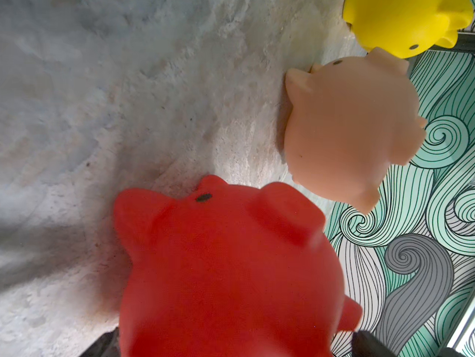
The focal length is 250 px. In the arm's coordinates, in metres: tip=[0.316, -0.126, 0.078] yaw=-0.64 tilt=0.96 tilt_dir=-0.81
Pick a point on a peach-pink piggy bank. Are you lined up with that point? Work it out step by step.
Peach-pink piggy bank: at (355, 124)
Spot straight below the gripper: (124, 256)
Gap right in the picture ~ 0.161 m
Gap up in the picture ~ 0.032 m
Picture right, in the arm's axes = (cos(yaw), sin(yaw)) = (cos(-0.64), sin(-0.64)) = (0.802, -0.597)
Picture up, in the arm's axes = (-sin(yaw), cos(yaw)) = (0.597, 0.802)
Move = gap right * picture right + gap up * picture up = 0.161 * (0.802, -0.597) + 0.032 * (0.597, 0.802) = (0.148, -0.070) m
Goal = tip + move = (0.316, -0.126) + (0.148, -0.070) = (0.464, -0.196) m
Distance to move = sqrt(0.148**2 + (-0.070)**2) = 0.164 m
Lined up (within 0.02 m)? 0.164 >= 0.02, so no
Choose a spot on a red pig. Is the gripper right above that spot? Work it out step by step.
Red pig: at (236, 305)
Spot straight below the gripper: (124, 256)
Gap right in the picture ~ -0.001 m
Gap up in the picture ~ 0.021 m, after correcting for the viewing angle (in raw pixels, the point is below the landing spot)
Picture right, in the arm's axes = (cos(yaw), sin(yaw)) = (cos(-0.64), sin(-0.64)) = (0.802, -0.597)
Picture up, in the arm's axes = (-sin(yaw), cos(yaw)) = (0.597, 0.802)
Move = gap right * picture right + gap up * picture up = -0.001 * (0.802, -0.597) + 0.021 * (0.597, 0.802) = (0.012, 0.017) m
Goal = tip + move = (0.316, -0.126) + (0.012, 0.017) = (0.328, -0.109) m
Distance to move = sqrt(0.012**2 + 0.017**2) = 0.021 m
Lined up (within 0.02 m)? 0.021 >= 0.02, so no
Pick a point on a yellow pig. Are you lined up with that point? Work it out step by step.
Yellow pig: at (406, 11)
Spot straight below the gripper: (124, 256)
Gap right in the picture ~ 0.284 m
Gap up in the picture ~ 0.097 m
Picture right, in the arm's axes = (cos(yaw), sin(yaw)) = (cos(-0.64), sin(-0.64)) = (0.802, -0.597)
Picture up, in the arm's axes = (-sin(yaw), cos(yaw)) = (0.597, 0.802)
Move = gap right * picture right + gap up * picture up = 0.284 * (0.802, -0.597) + 0.097 * (0.597, 0.802) = (0.286, -0.092) m
Goal = tip + move = (0.316, -0.126) + (0.286, -0.092) = (0.602, -0.218) m
Distance to move = sqrt(0.286**2 + (-0.092)**2) = 0.300 m
Lined up (within 0.02 m)? 0.300 >= 0.02, so no
